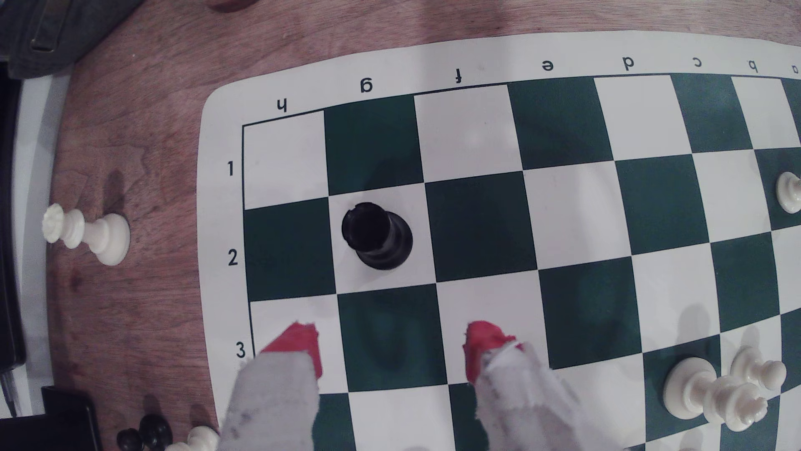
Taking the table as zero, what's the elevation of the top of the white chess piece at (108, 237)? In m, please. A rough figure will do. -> 0.05 m
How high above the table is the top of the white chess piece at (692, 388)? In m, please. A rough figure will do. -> 0.06 m
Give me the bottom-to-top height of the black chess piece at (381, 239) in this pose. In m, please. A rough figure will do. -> 0.03 m
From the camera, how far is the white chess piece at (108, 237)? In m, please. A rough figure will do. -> 0.19 m
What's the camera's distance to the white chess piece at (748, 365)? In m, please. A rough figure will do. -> 0.16 m
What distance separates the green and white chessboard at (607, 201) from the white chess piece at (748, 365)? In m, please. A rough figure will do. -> 0.09 m
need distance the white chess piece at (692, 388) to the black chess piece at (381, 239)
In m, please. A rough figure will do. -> 0.12 m
